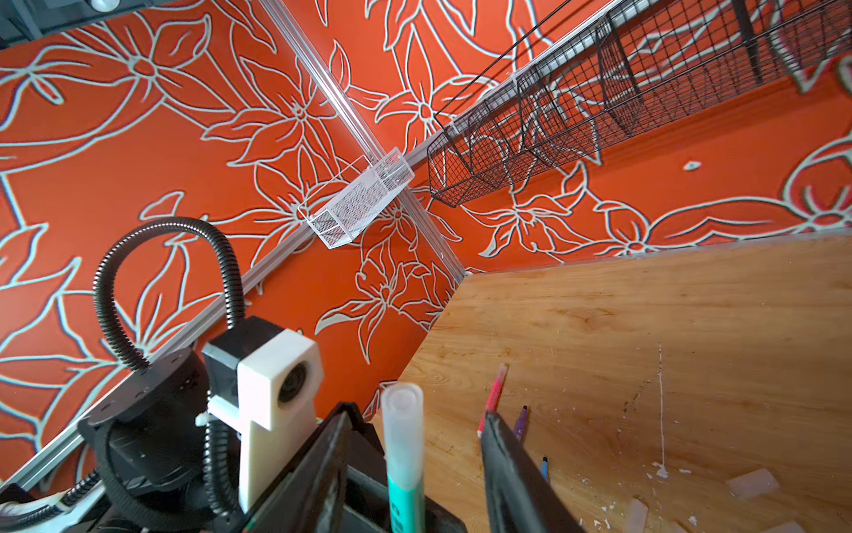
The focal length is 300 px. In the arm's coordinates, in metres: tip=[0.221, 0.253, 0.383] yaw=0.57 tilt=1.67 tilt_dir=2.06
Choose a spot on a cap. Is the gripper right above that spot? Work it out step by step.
Cap: at (403, 429)
Spot straight below the gripper: below the image
Error right in the image ~ -0.010 m
Error up in the image ~ 0.010 m
Image right, in the arm's axes = (cos(yaw), sin(yaw)) = (cos(0.57), sin(0.57)) = (0.842, 0.540)
Image up, in the arm's axes = (-sin(yaw), cos(yaw)) = (-0.540, 0.842)
Move = error right * image right + error up * image up = -0.010 * (0.842, 0.540) + 0.010 * (-0.540, 0.842) = (-0.014, 0.003) m
Target = tip + move = (0.221, 0.253) + (-0.014, 0.003) = (0.207, 0.256) m
Length of the move = sqrt((-0.014)**2 + 0.003**2) = 0.014 m
Lined up (within 0.02 m)? 0.014 < 0.02, so yes
